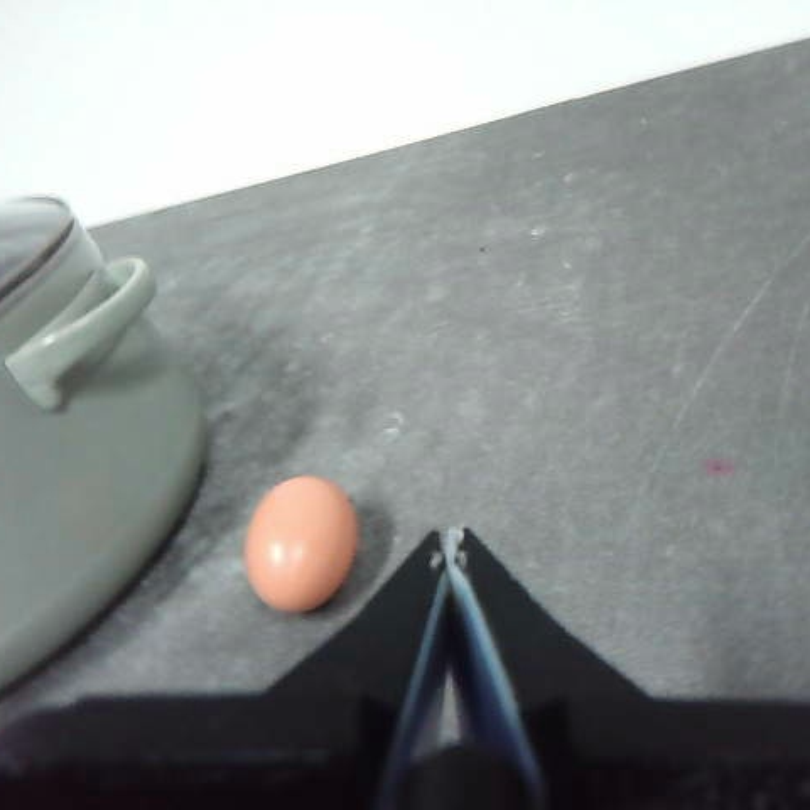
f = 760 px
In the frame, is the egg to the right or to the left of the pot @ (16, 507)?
right
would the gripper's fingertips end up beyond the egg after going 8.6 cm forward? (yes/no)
no
